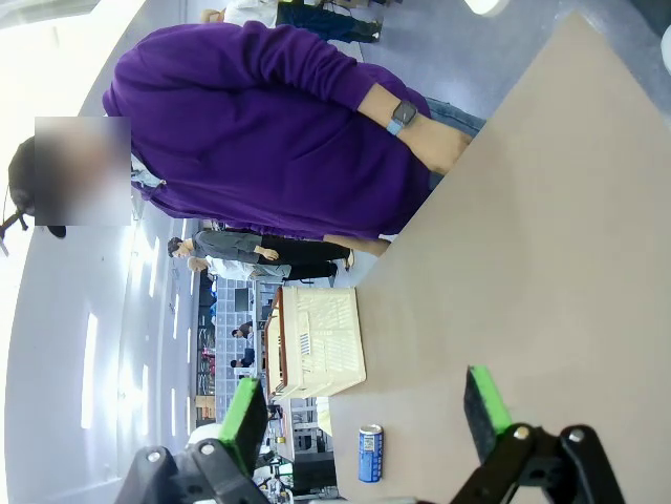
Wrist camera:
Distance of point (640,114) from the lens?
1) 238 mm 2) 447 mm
1)
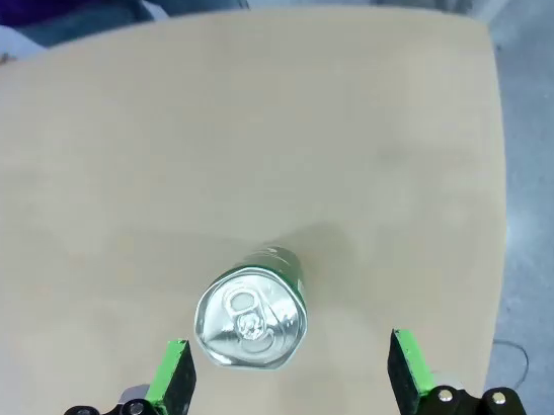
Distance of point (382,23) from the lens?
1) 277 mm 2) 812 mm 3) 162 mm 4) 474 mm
1)
